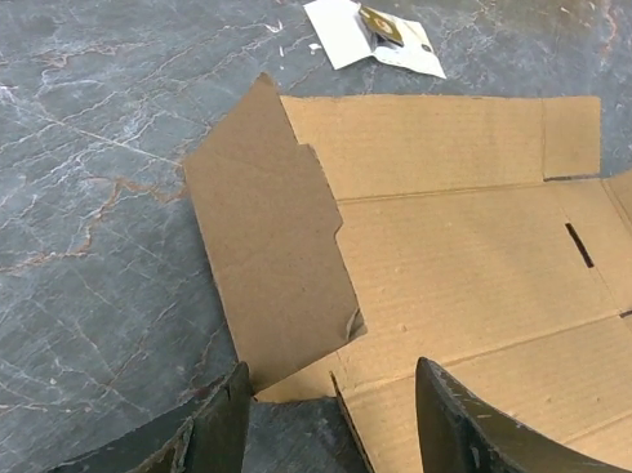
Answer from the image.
how far forward along the approach axis is the small white card relative to the finger tips
[centimeters]
22.7 centimetres
How far in front of the end effector tip, along its axis, is the cardboard at <499, 263> in centimeters?
10.7 centimetres
sideways move needed to align with the cardboard at <499, 263> in centimeters?
right 8.6 centimetres
How far does the small white card sit to either side of the jaws in centimeters?
right 0.8 centimetres
